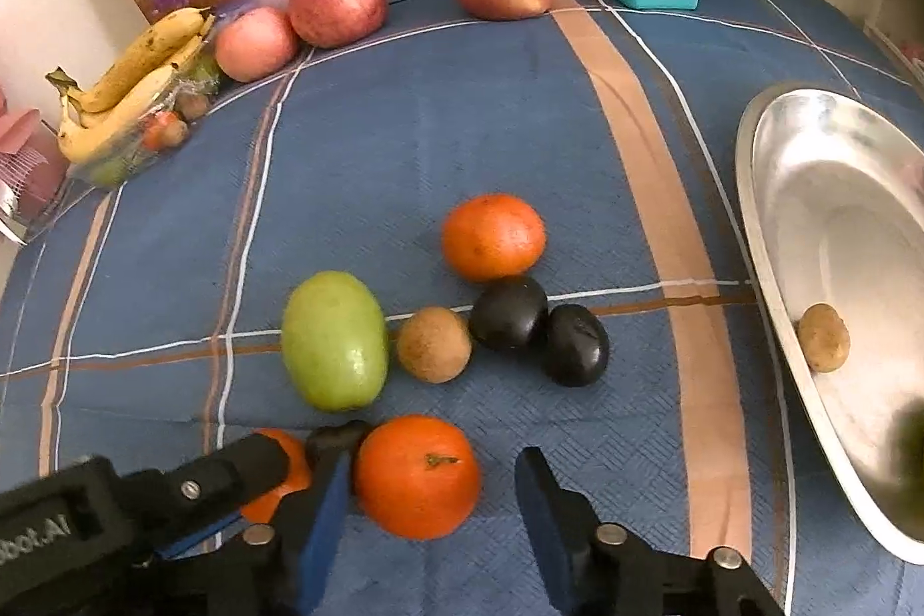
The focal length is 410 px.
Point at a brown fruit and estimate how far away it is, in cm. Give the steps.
Pixel: (433, 346)
Endpoints: (413, 376), (455, 313)
Size in the image = √((455 − 413)² + (376 − 313)²) = 76 px
Actual size ≈ 2.5 cm
Depth = focal length × actual size ÷ size in the image = 410 × 2.5 ÷ 76 = 13.5 cm
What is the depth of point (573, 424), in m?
0.132
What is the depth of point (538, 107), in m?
0.171
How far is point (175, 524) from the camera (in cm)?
7.7
